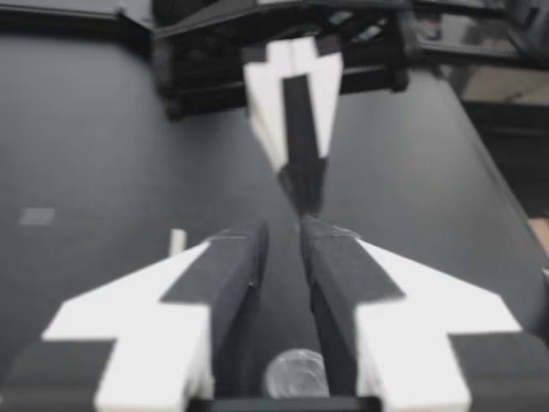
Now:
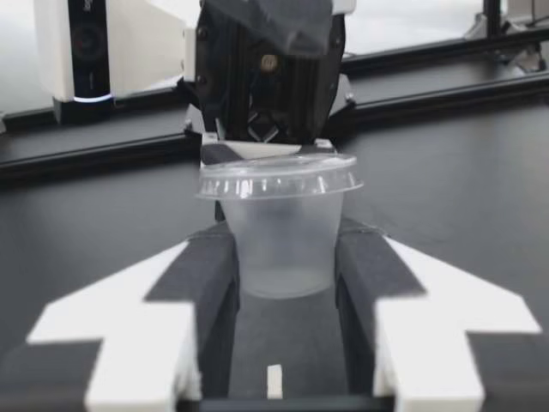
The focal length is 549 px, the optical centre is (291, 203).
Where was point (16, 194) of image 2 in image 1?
out of view
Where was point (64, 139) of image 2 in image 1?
out of view
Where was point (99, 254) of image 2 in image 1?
[26, 111]
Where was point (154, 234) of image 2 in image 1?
[80, 104]
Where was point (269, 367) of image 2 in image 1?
[175, 230]
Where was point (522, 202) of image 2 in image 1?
[389, 145]
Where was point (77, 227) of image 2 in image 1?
[2, 80]
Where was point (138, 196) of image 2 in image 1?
[64, 65]
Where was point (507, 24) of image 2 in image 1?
out of view
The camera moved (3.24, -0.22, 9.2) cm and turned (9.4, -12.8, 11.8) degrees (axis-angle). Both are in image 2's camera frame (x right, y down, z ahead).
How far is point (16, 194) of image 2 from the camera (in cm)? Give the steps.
In image 1: out of view, so can't triangulate
Depth by eye: about 60.4 cm
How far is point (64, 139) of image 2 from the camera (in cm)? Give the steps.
In image 1: out of view, so can't triangulate
Depth by eye: about 71.4 cm
